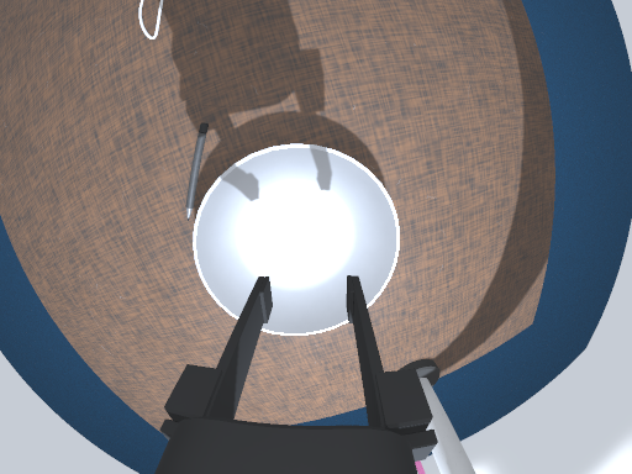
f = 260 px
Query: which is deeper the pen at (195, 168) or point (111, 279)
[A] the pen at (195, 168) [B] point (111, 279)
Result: B
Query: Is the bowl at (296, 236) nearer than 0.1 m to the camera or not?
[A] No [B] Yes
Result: A
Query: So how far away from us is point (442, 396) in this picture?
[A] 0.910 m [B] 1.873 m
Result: B
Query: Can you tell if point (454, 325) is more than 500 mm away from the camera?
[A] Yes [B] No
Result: B
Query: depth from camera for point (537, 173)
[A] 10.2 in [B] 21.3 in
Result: A
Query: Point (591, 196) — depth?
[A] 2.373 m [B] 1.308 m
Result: B
